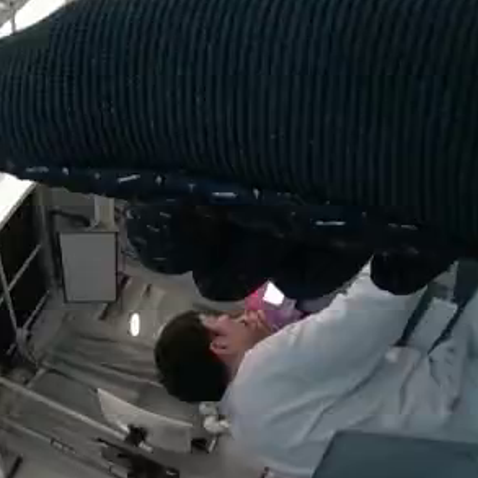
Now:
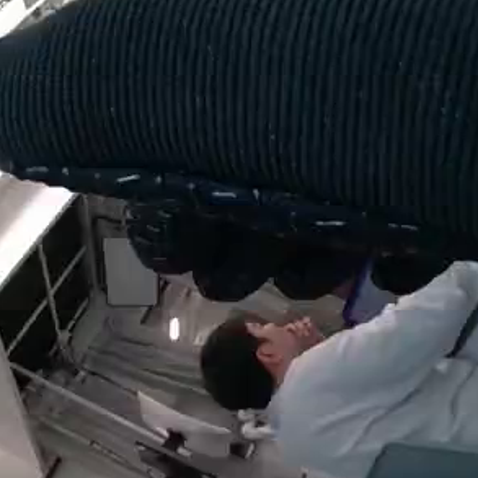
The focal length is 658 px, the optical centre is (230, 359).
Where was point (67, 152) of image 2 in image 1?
on the gripper
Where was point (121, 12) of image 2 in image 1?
on the gripper
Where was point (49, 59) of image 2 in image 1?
on the gripper
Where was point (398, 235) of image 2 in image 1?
on the gripper
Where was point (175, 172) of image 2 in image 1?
on the gripper
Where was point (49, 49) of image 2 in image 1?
on the gripper
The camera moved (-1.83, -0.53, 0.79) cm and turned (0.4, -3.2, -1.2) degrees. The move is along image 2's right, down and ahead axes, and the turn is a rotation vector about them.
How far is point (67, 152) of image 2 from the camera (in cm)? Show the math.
Same point in image 1: it moves with the camera, so can't triangulate
Estimated depth ≈ 8.2 cm
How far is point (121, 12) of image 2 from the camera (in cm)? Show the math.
Same point in image 1: it moves with the camera, so can't triangulate
Estimated depth ≈ 7.7 cm
